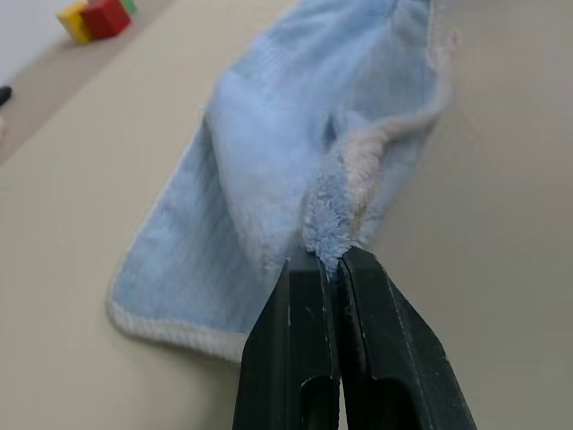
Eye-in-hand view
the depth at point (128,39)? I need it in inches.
19.0in

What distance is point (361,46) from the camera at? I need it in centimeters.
26.4cm

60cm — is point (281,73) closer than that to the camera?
yep

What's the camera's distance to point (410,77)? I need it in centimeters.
22.6cm

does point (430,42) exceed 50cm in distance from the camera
nope

